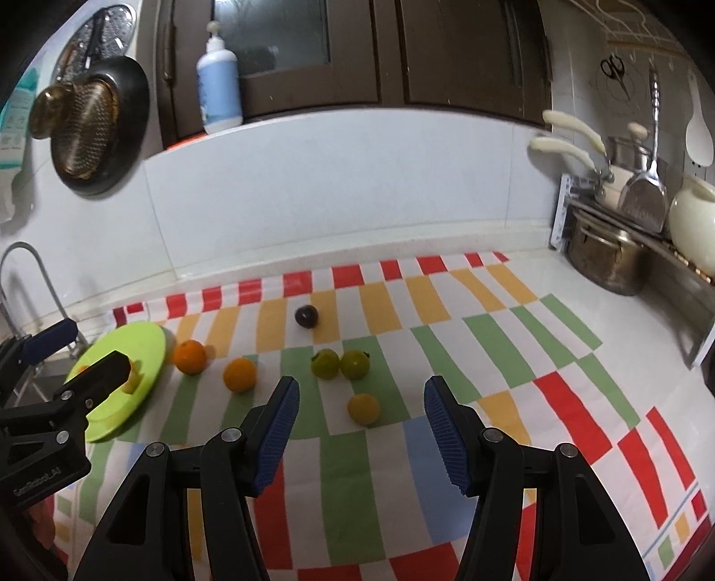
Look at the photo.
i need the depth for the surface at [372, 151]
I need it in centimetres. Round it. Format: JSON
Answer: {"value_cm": 34}
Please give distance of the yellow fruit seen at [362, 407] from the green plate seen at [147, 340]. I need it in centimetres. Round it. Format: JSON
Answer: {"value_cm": 32}
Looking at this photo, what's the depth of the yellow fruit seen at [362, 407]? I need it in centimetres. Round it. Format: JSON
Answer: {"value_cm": 21}
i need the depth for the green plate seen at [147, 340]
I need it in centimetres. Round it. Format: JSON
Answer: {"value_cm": 30}
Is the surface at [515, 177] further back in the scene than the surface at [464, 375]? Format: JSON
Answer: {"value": true}
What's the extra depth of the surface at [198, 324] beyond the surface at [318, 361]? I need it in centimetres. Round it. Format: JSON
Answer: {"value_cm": 9}
